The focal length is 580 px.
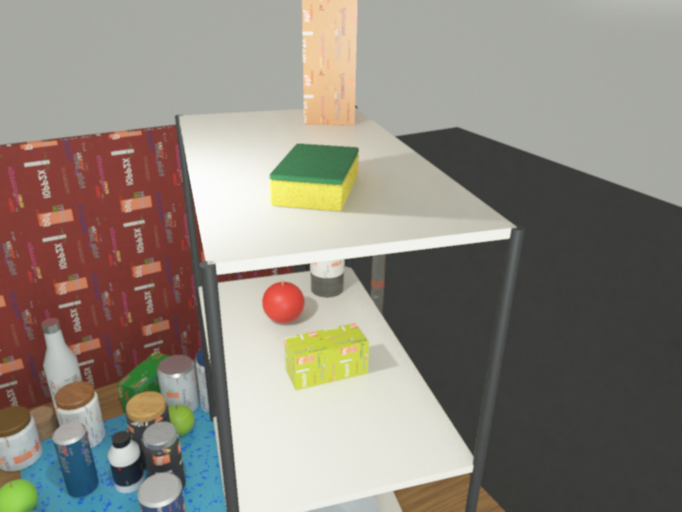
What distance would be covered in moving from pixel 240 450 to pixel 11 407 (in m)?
0.626

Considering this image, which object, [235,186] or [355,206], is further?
[235,186]

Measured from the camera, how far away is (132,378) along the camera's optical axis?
3.944ft

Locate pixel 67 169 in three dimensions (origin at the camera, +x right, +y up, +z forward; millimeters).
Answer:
(-591, 187, 1264)

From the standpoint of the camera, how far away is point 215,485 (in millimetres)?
1060

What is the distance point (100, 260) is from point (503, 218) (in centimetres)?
108.9

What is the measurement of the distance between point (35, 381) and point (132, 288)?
32.1 centimetres

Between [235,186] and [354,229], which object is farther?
[235,186]

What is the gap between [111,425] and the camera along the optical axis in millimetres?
1191

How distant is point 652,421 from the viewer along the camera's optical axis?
2564 millimetres

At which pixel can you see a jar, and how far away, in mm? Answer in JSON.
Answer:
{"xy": [163, 450], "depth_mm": 980}

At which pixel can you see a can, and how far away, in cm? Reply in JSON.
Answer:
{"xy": [76, 459], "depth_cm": 98.9}

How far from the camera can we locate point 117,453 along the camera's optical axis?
101.0 centimetres

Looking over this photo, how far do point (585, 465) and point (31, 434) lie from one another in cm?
205.8

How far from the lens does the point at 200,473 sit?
108.4cm

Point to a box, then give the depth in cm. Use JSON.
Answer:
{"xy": [326, 356], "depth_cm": 80.2}

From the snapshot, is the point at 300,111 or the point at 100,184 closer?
the point at 300,111

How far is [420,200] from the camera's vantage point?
0.615 m

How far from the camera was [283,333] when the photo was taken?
36.75 inches

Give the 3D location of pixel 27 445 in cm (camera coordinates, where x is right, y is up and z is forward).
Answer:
(-57.5, -34.8, 107.2)
